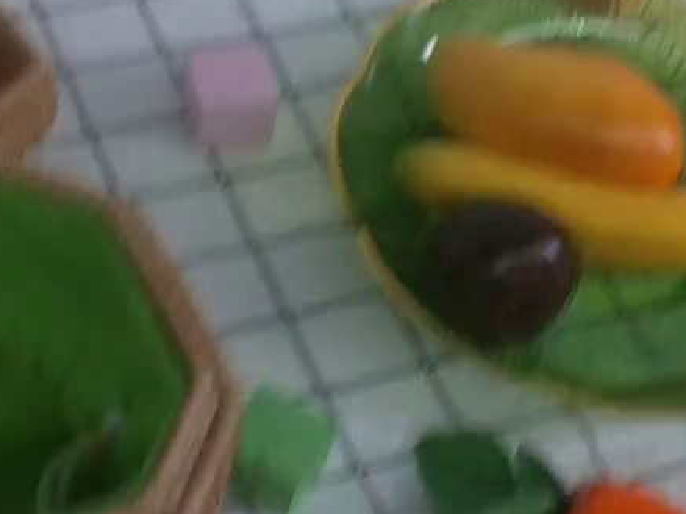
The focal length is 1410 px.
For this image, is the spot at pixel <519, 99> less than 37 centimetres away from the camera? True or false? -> False.
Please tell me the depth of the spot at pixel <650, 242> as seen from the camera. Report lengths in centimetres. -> 61.6 centimetres.
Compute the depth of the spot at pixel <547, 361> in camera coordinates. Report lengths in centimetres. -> 60.7 centimetres.
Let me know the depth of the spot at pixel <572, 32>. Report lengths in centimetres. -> 67.8 centimetres.
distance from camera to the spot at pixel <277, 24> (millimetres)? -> 704 millimetres.
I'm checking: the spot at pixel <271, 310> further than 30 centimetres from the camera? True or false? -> True.
